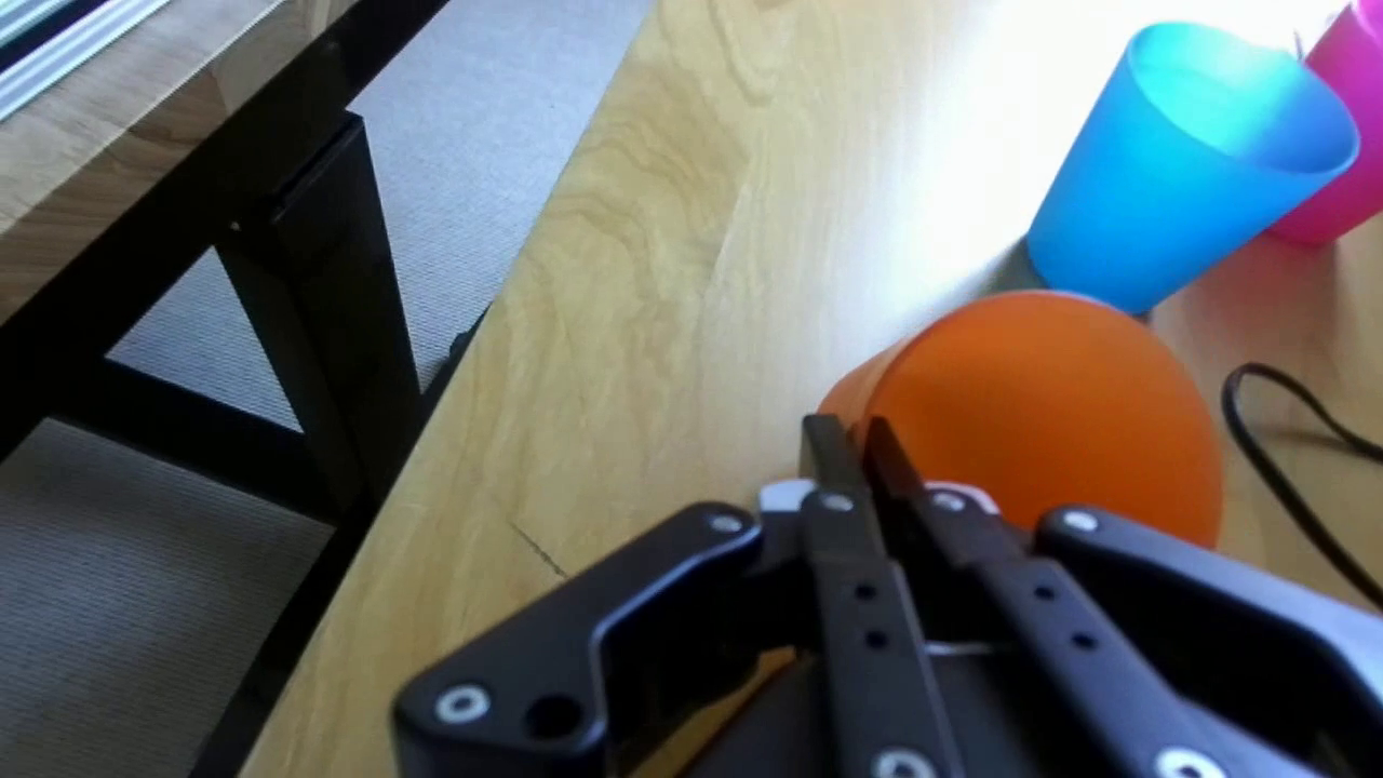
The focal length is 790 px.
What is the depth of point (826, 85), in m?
0.352
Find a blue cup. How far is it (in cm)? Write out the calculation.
Pixel: (1178, 185)
Edge pixels: (1085, 123), (1268, 225)
Span in the image = √((1268 − 1085)² + (225 − 123)²) = 210 px
True span ≈ 6.4 cm
Distance from the camera = focal length × true span ÷ span in the image = 790 × 6.4 ÷ 210 = 24.1 cm
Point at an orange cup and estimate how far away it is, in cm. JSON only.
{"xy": [1064, 416], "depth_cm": 18.6}
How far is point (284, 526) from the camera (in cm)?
95.8
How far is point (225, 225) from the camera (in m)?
0.392
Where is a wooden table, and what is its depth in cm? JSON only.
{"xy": [636, 346], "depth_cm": 25.9}
